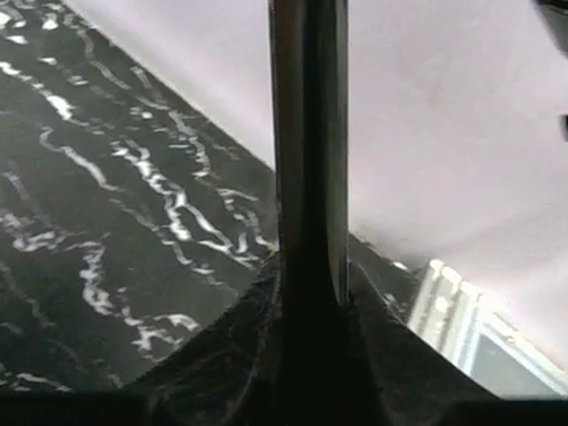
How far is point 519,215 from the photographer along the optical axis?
0.703 metres

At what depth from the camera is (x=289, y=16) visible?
0.286 feet

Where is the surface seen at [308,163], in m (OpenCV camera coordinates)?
(0.004, -0.007, 0.095)

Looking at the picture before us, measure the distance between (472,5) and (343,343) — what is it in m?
0.537

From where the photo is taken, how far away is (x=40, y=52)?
2.182ft

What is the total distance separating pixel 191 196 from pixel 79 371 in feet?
0.670

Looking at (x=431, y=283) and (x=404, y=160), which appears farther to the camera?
(x=431, y=283)

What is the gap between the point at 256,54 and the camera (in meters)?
0.705

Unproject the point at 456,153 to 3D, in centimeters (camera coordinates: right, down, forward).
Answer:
(17.6, -6.0, 68.1)

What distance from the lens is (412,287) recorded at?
2.517ft

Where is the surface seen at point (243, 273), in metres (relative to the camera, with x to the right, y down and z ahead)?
(-0.037, 0.057, 0.660)

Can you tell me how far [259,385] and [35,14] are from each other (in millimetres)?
685

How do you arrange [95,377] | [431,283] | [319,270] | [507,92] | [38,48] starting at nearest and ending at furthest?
[319,270] < [95,377] < [507,92] < [38,48] < [431,283]

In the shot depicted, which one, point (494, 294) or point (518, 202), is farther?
point (494, 294)

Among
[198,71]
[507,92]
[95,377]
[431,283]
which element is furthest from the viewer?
[431,283]

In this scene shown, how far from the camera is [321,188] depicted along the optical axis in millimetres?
96

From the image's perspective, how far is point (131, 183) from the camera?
0.646m

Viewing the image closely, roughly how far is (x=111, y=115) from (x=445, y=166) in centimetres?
33.9

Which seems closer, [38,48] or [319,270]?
[319,270]

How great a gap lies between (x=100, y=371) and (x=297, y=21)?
0.503 metres

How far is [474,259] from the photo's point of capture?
0.768 meters

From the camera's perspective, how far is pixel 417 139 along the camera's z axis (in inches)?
27.14
